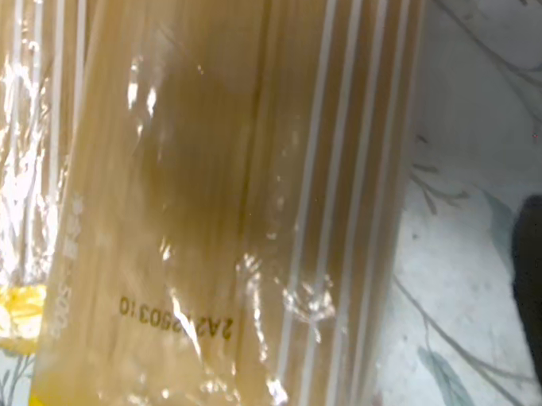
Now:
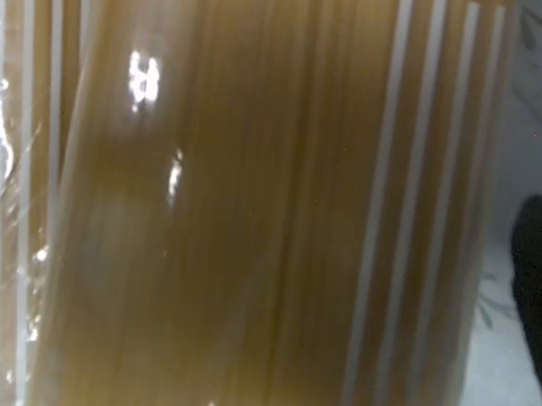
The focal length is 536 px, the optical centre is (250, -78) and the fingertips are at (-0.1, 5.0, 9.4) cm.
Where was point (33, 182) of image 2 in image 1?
[63, 79]
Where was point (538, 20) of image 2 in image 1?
out of view
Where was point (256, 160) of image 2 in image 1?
[230, 48]
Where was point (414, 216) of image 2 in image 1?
[351, 89]
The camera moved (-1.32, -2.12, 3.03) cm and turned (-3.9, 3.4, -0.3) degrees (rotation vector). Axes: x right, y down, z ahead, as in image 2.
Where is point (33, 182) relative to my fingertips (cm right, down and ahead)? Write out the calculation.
Same point in image 1: (63, 79)
Lens distortion: small
Corrected for the turn = (63, 79) rotated by (3.9, -3.4, 0.3) degrees = (29, 42)
Disparity in y = 42 − 182 = -140 px
Pixels from centre = 42 − (-78) = 120 px
Depth = (focal length × move down − pixels from centre × move ahead) / disparity = (536 × (-2.12) − 120 × 3.03) / (-140) = (-1136.32 − 363.6) / (-140) = -1499.92 / (-140) = 10.7 cm
Right of the camera ≈ -4.3 cm
Down from the camera ≈ 4.9 cm
From the fingertips = (right, down, depth) − fingertips = (-4.3, 4.9, 10.7) − (-0.1, 5.0, 9.4) = (-4.2, -0.1, 1.3) cm
Would closing now pinch that exact spot? maybe
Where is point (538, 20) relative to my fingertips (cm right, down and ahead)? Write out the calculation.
Same point in image 1: out of view, so can't triangulate
Depth by eye ≈ 11.5 cm
Right of the camera = (x − centre x) × depth / focal length = (538 − 250) × 11.5 / 536 = 6.2 cm
Down from the camera = (y − centre y) × depth / focal length = (20 − (-78)) × 11.5 / 536 = 2.1 cm
From the fingertips = (right, down, depth) − fingertips = (6.2, 2.1, 11.5) − (-0.1, 5.0, 9.4) = (6.3, -2.9, 2.1) cm
Would closing now pinch that exact spot? no
